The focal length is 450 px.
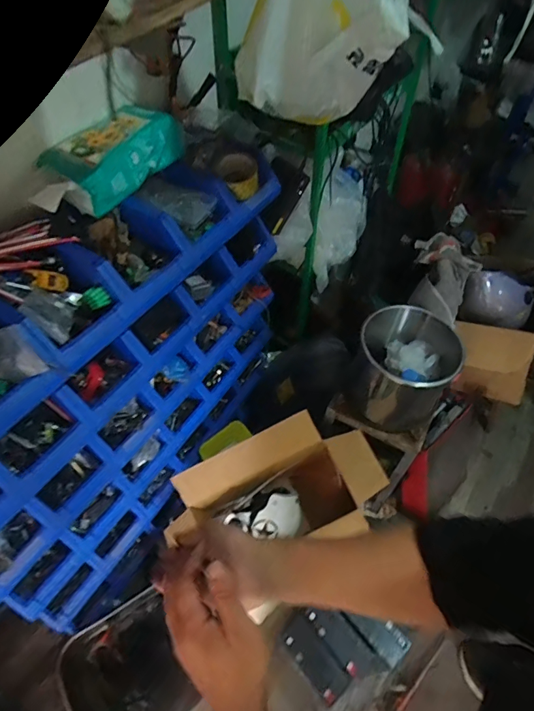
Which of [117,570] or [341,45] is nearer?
[341,45]

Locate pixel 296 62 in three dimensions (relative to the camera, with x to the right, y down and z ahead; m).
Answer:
(0.047, -0.460, 0.708)

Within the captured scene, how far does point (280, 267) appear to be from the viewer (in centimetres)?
136.8

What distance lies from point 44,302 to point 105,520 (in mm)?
595

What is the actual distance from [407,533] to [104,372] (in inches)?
27.42

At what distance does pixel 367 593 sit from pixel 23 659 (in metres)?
1.26

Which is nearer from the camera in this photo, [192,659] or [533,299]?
[192,659]

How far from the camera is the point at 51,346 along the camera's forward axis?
675 millimetres

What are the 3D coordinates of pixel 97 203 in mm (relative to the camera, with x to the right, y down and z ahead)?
(-300, -269, 800)

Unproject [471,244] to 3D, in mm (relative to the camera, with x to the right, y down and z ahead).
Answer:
(1086, -587, 2394)

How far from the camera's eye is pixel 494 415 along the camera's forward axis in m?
1.67

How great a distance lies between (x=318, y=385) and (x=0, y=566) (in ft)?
3.01

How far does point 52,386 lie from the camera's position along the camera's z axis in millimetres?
673

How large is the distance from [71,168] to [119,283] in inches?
8.41

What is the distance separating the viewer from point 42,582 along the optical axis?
38.67 inches

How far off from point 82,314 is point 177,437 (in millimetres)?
492

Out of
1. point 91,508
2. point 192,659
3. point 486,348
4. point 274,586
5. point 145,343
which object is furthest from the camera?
point 486,348

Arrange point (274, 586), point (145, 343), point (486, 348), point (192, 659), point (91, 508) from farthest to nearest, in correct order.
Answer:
point (486, 348) → point (91, 508) → point (145, 343) → point (274, 586) → point (192, 659)

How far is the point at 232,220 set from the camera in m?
0.95

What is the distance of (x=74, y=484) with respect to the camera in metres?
0.95

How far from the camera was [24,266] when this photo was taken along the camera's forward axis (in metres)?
0.73

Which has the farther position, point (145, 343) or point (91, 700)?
point (91, 700)

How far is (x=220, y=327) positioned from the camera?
1.20 meters
